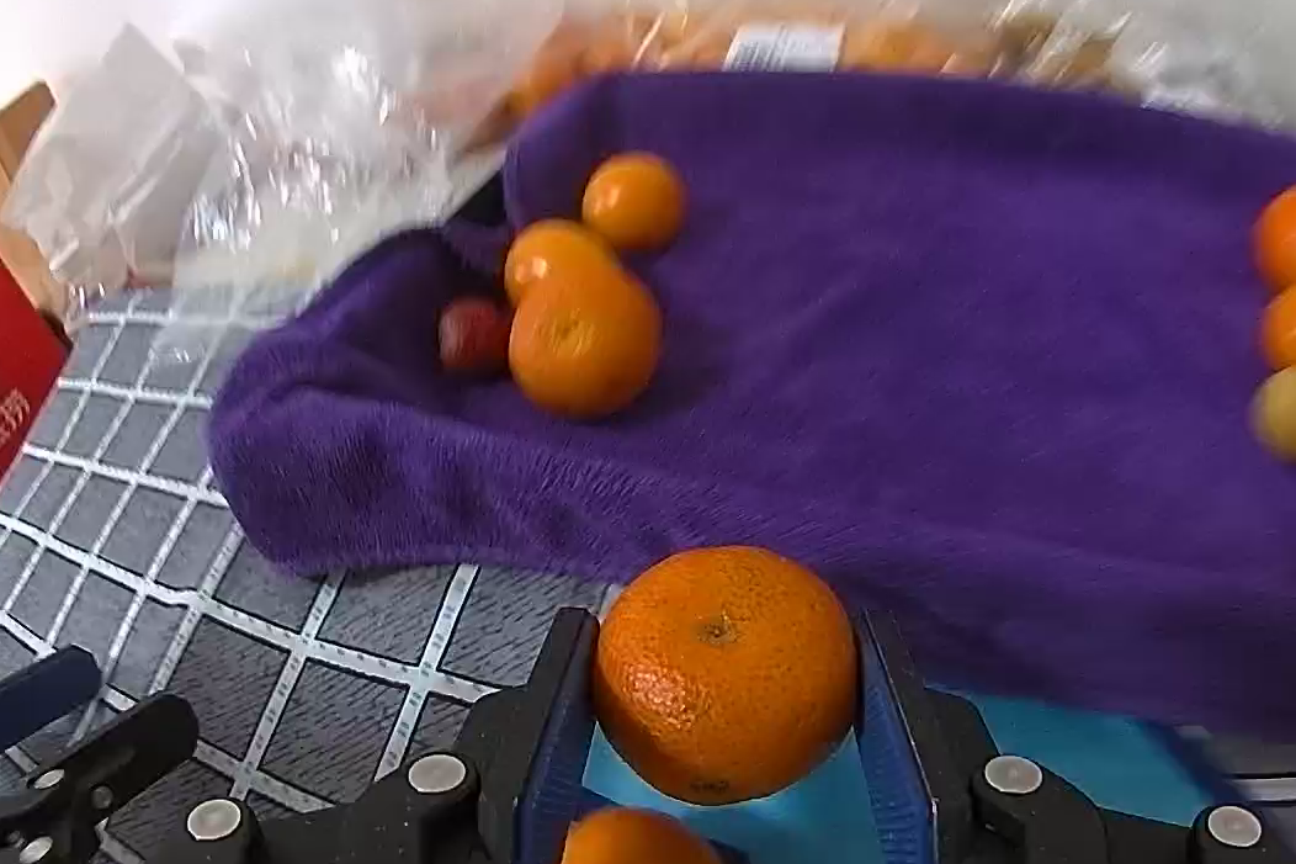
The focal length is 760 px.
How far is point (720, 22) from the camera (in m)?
0.324
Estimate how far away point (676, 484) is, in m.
0.140
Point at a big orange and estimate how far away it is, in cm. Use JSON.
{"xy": [726, 674], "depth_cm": 9.8}
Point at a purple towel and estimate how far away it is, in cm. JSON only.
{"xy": [966, 369], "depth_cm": 19.4}
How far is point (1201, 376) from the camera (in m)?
0.178
